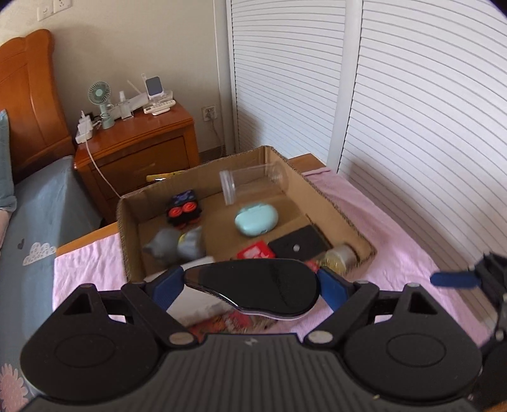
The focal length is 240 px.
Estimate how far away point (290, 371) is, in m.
0.05
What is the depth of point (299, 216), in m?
0.34
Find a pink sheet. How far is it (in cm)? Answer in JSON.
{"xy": [400, 262], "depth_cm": 28.8}
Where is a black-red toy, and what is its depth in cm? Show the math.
Pixel: (183, 209)
Opposite edges: (167, 216), (198, 203)
Apparent span = sqrt((198 - 167)**2 + (216 - 203)**2) = 34 px
True span ~ 4.8 cm
Depth = focal length * true span / apparent span = 240 * 4.8 / 34 = 33.9 cm
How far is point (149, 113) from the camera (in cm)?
84.9
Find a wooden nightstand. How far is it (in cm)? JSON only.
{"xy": [145, 145], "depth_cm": 75.7}
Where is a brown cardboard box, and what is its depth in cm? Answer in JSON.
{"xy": [301, 205], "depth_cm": 33.9}
